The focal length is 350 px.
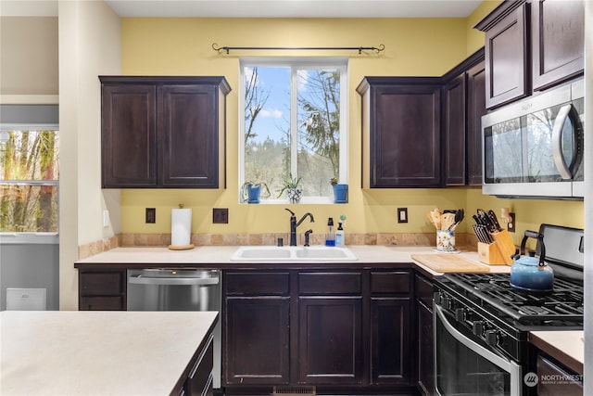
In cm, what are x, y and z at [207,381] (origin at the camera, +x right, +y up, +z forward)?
(-32, -66, 125)

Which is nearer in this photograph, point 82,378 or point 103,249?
point 82,378

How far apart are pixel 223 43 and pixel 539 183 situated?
102 inches

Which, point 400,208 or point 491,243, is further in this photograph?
point 400,208

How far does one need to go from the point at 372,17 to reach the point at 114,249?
114 inches

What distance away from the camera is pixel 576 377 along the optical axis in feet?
3.34

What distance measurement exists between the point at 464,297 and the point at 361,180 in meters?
1.55

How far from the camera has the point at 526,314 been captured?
1272 mm

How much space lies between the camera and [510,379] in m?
1.26

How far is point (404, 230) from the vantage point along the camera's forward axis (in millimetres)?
3055

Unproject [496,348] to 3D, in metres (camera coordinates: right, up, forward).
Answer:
(0.77, -0.58, 1.35)

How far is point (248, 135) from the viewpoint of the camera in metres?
3.17

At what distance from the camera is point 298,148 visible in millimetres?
3174

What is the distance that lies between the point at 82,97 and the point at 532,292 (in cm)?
293

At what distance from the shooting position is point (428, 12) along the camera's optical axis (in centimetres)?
295

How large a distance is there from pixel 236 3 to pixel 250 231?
1858mm

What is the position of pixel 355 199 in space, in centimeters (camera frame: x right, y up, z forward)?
(51, -2, 306)

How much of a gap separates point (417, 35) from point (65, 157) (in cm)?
294

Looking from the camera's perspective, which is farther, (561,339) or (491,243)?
(491,243)

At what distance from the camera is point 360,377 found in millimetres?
2371

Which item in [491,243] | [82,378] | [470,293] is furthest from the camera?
[491,243]

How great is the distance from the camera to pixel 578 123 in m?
1.31

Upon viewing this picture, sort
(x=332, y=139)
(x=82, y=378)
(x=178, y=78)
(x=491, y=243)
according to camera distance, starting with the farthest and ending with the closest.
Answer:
(x=332, y=139), (x=178, y=78), (x=491, y=243), (x=82, y=378)
